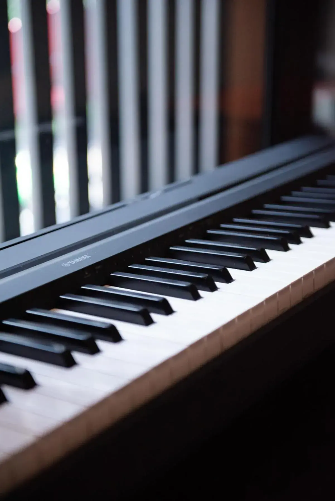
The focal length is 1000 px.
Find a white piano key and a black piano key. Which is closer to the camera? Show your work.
White piano key: pixel (42, 403), depth ≈ 66.6 cm
Black piano key: pixel (52, 334), depth ≈ 75.0 cm
Depths: 66.6 < 75.0
Closer: white piano key
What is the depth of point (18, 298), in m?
0.80
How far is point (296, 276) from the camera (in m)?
0.89
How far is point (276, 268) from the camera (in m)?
0.92
